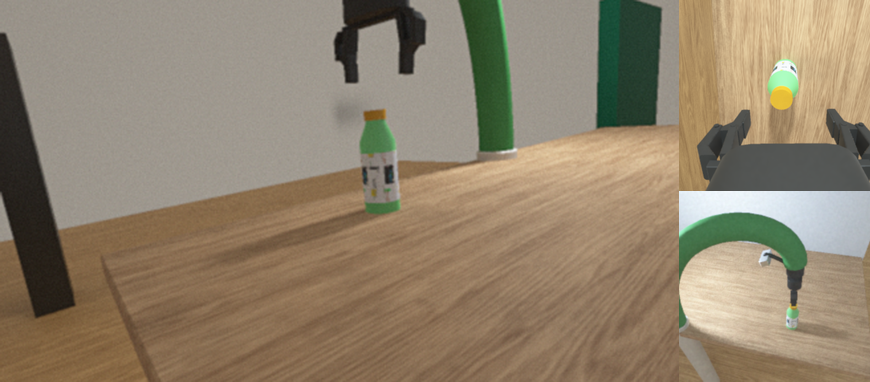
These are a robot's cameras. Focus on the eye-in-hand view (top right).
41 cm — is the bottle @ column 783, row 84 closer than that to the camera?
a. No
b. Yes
b

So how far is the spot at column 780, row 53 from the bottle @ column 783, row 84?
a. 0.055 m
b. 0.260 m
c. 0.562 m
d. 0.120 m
d

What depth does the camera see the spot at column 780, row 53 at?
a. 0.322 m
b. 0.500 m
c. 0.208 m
a

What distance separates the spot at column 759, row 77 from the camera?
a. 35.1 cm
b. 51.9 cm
a

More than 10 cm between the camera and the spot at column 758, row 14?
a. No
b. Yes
b

